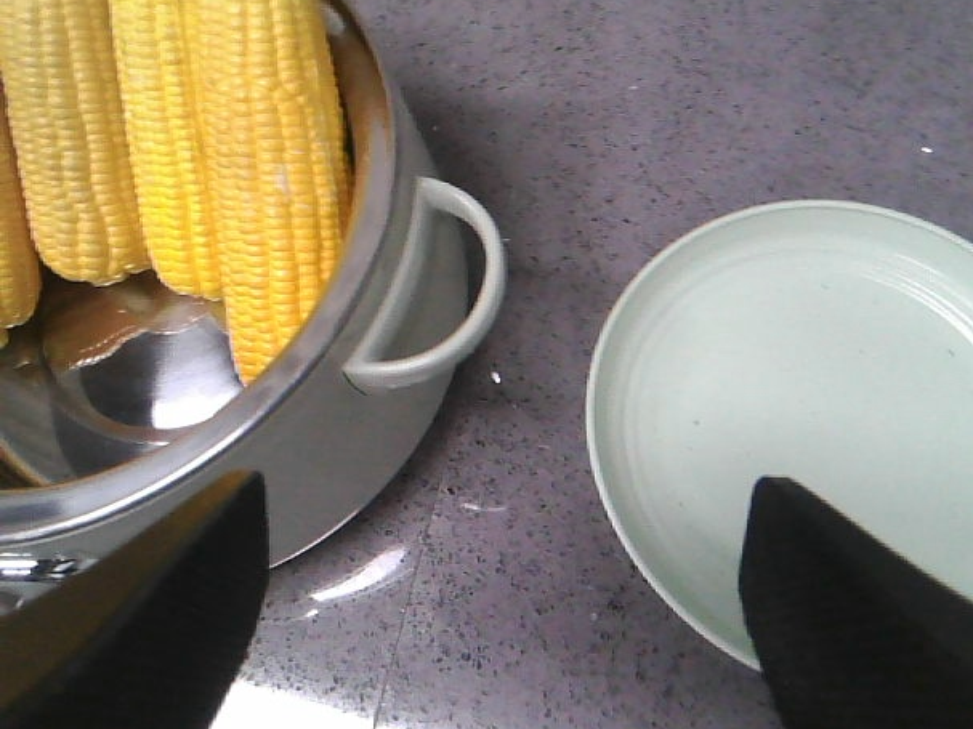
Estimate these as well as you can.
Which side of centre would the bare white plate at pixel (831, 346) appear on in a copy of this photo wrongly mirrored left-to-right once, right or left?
Left
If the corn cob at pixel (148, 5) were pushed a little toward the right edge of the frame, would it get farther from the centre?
No
